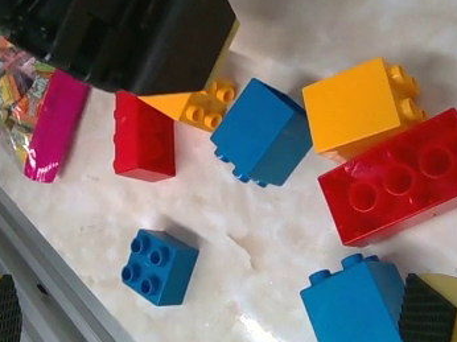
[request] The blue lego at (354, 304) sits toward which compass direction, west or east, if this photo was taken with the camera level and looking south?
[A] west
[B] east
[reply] [A] west
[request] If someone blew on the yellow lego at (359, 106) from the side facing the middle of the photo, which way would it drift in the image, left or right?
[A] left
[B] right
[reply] [B] right
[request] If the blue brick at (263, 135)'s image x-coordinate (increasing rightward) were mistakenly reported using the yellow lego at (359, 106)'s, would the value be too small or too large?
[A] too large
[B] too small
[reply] [A] too large
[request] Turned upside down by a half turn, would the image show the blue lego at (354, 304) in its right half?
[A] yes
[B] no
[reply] [B] no
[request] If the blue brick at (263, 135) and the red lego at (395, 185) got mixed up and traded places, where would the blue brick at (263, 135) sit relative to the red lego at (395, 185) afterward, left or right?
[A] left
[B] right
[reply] [B] right
